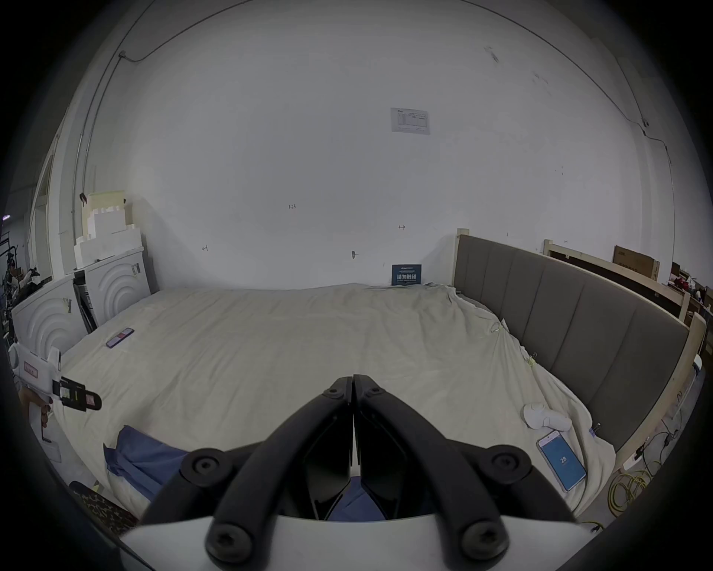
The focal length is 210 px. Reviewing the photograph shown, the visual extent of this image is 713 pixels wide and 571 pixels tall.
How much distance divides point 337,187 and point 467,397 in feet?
3.623

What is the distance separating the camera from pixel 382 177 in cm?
105.8

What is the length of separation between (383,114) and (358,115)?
141 mm

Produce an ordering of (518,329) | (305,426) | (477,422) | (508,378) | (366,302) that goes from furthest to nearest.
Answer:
(366,302) → (518,329) → (508,378) → (477,422) → (305,426)

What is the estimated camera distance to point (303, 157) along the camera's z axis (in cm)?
100.9

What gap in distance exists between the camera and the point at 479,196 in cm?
108.3

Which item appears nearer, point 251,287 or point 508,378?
point 508,378

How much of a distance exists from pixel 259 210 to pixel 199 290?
2.158ft

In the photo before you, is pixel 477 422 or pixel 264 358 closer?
pixel 477 422

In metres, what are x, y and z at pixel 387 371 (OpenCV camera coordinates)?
(0.079, 0.225, 0.521)

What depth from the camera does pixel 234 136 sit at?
0.929 metres

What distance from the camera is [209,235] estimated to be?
1126mm

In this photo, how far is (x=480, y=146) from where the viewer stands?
3.205 feet

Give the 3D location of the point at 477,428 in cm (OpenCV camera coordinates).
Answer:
(25.1, 29.6, 32.8)

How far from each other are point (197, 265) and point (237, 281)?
0.353 m

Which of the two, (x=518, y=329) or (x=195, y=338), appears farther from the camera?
(x=195, y=338)

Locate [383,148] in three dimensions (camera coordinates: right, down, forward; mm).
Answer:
(143, -761, 1002)

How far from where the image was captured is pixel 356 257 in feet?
3.938

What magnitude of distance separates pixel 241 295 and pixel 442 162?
1376 mm

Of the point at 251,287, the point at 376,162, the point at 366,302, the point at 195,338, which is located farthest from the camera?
the point at 251,287

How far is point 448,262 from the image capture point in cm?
121.5

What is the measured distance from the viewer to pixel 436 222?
3.737 ft

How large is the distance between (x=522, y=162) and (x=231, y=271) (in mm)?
2097
